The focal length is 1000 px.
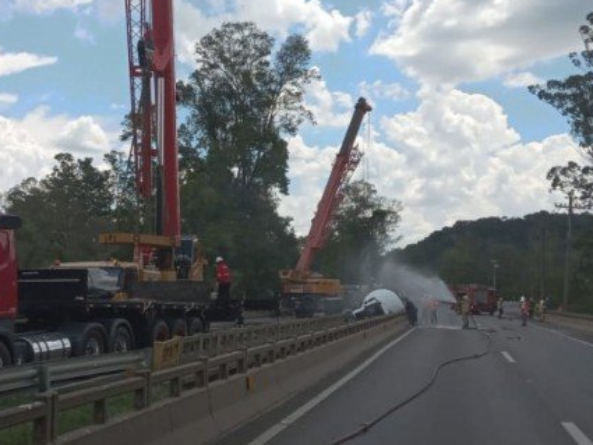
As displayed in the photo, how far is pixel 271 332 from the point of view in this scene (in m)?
22.6

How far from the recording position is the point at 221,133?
7230 centimetres

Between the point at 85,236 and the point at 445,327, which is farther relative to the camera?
the point at 85,236

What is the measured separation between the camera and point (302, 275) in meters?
54.0

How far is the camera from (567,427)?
13.2 meters

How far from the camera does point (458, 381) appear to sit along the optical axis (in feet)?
65.5

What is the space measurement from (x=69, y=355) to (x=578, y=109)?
1666 inches

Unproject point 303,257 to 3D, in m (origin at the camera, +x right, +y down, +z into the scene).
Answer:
(0.36, 1.94, 55.60)

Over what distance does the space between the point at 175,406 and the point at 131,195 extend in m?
55.0

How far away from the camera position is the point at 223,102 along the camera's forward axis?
7242cm

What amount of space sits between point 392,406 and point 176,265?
13424 mm

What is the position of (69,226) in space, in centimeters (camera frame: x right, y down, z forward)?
(-1790, 34, 7727)

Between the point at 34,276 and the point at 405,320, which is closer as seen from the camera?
the point at 34,276

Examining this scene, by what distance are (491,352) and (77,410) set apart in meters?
18.4

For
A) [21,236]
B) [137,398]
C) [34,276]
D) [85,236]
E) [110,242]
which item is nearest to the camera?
[137,398]

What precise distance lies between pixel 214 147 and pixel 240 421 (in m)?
58.0

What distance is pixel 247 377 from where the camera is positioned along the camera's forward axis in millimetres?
14206

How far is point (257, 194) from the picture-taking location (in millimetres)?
71708

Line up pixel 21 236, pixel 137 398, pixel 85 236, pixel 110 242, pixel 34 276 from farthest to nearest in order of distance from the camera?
pixel 85 236 > pixel 21 236 > pixel 110 242 > pixel 34 276 > pixel 137 398

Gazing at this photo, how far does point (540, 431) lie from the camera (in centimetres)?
1282

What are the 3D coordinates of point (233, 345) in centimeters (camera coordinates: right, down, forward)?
(-138, 269, 2181)

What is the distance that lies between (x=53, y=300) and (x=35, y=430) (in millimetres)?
13177

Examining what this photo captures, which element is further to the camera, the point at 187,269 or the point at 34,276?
the point at 187,269
